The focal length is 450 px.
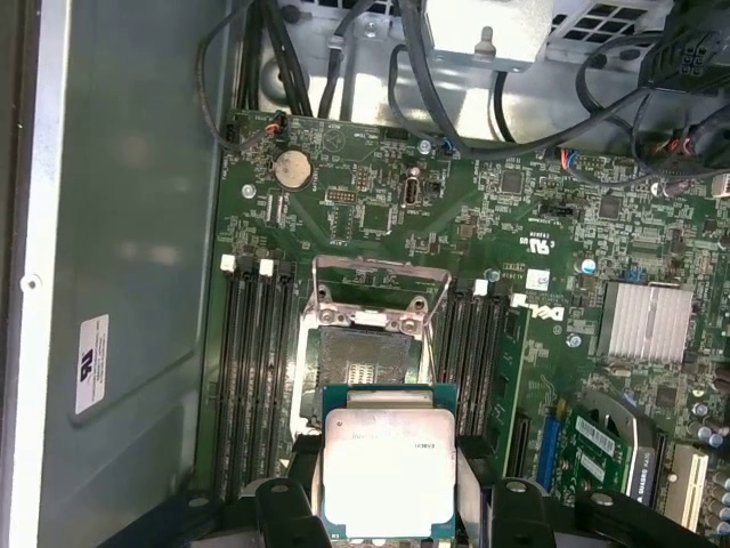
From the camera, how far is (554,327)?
26.3 centimetres

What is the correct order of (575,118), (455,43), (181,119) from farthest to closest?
1. (575,118)
2. (181,119)
3. (455,43)

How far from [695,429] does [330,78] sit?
0.30 meters

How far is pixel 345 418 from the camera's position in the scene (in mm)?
142

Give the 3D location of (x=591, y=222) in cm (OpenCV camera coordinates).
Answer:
(13.1, -3.3, 25.9)

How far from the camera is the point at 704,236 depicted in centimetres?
26.1

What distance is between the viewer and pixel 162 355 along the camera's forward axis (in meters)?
0.20

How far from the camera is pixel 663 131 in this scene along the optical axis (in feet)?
0.87

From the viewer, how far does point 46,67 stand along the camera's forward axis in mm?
104

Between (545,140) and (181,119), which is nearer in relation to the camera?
(181,119)

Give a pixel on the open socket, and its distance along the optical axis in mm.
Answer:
[362,363], 259 mm

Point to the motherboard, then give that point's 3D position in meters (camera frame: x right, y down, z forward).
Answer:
(376,206), at (0.007, -0.042, 0.256)

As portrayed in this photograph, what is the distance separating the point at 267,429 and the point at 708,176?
0.29 m

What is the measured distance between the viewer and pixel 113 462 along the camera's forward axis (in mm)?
171

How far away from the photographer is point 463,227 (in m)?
0.26

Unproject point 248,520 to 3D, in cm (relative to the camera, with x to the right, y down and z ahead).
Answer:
(-2.6, 5.3, 9.9)

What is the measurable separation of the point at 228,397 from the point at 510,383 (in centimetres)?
15.8

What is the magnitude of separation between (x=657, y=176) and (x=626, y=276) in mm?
59

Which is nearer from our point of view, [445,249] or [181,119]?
[181,119]
